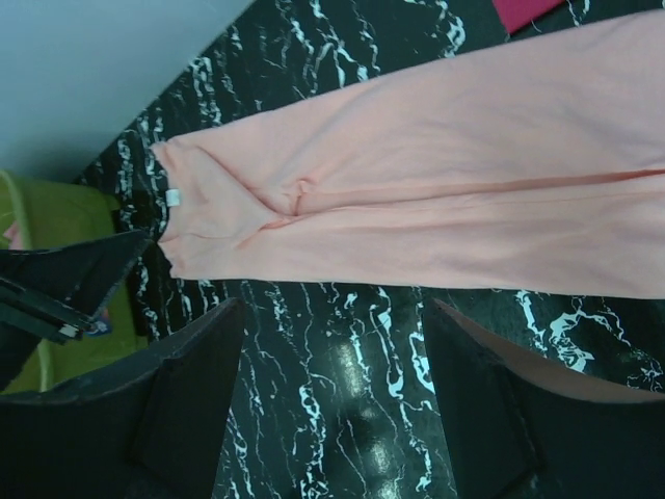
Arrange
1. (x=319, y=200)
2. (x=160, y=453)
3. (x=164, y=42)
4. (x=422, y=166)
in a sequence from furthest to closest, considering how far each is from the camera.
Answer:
(x=164, y=42) → (x=319, y=200) → (x=422, y=166) → (x=160, y=453)

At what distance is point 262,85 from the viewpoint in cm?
53.3

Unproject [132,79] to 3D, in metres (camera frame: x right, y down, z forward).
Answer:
(-0.309, -0.264, 0.610)

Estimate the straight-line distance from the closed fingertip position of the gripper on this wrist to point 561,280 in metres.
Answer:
0.273

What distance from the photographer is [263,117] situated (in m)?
0.522

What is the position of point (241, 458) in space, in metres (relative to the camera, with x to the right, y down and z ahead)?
(-0.139, 0.299, 0.589)

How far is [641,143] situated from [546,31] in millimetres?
126

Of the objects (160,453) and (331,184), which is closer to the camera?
(160,453)

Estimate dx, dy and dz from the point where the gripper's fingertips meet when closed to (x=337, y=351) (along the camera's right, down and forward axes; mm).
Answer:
(2, 97, 336)

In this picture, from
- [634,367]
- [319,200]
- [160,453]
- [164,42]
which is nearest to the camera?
[160,453]

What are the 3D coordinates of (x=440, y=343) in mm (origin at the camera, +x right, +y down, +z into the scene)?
(33, 28, 128)

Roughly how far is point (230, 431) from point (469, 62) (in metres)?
0.571

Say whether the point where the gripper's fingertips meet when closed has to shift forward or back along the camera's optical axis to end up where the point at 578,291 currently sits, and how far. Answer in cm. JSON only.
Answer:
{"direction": "forward", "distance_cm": 18.6}

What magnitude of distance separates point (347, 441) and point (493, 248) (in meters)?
0.285

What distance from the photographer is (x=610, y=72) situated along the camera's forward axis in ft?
1.050

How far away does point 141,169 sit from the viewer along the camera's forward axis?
69.7 centimetres

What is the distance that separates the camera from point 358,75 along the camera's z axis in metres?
0.451

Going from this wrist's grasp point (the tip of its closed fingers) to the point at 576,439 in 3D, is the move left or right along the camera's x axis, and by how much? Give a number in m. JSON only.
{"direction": "right", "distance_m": 0.035}

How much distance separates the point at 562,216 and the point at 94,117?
2.303ft

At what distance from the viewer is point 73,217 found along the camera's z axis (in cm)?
65.8

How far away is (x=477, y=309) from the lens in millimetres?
390

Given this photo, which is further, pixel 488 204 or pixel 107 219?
pixel 107 219

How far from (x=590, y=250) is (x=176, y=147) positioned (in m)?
0.556

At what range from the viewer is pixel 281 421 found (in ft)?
1.776

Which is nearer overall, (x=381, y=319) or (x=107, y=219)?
(x=381, y=319)

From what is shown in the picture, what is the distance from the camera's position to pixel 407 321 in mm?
432

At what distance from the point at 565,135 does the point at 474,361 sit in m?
0.316
